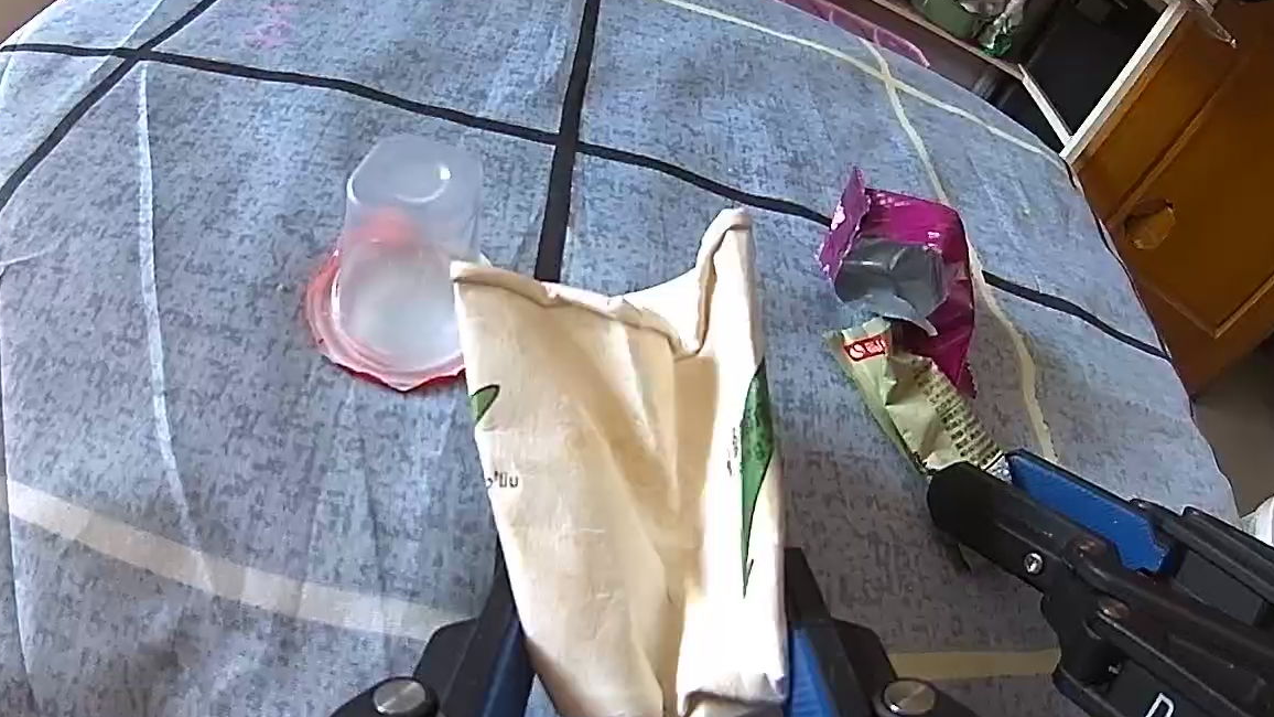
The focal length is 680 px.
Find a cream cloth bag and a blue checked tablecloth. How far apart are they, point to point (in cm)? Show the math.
Cream cloth bag: at (637, 449), depth ≈ 10.6 cm
Blue checked tablecloth: at (165, 460), depth ≈ 10.7 cm
Offset in the image plane ≈ 9.2 cm
Depth offset = 10.7 - 10.6 = 0.1 cm
Distance = √(offset in the image plane² + depth offset²) = √(9.2² + 0.1²) = 9.2 cm
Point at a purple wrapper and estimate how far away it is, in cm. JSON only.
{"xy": [914, 260], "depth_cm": 17.0}
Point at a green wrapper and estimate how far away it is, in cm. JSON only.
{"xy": [925, 405], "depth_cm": 17.1}
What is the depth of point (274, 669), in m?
0.097
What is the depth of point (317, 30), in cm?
20.1
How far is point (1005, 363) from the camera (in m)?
0.212
